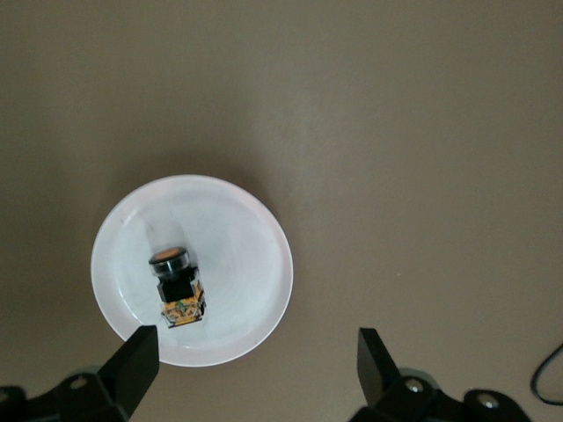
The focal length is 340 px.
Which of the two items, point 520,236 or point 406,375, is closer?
point 406,375

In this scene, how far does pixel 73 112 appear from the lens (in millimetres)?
298

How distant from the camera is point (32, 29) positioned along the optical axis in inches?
11.25

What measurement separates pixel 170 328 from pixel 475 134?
349 millimetres

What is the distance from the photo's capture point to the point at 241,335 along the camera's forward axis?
0.33 meters

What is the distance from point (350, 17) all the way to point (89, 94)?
24.1cm

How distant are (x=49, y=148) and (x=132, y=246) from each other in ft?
0.37

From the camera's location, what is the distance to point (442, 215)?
336 mm

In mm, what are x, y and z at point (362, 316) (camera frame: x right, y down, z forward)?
(81, 107, 346)

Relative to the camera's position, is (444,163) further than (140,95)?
Yes

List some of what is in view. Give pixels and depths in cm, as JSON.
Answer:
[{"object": "switch", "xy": [176, 286], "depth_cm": 29.4}, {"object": "plate", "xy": [242, 255], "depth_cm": 32.3}]

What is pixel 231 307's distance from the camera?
0.33m

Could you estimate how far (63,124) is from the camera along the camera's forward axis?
29.9 cm

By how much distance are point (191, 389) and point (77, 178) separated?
0.23 m

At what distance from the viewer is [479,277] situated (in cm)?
34.8

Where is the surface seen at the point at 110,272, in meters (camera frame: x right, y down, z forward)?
(-0.161, 0.056, 0.314)

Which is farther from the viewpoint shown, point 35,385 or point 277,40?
point 35,385

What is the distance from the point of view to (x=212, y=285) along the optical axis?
1.071 ft
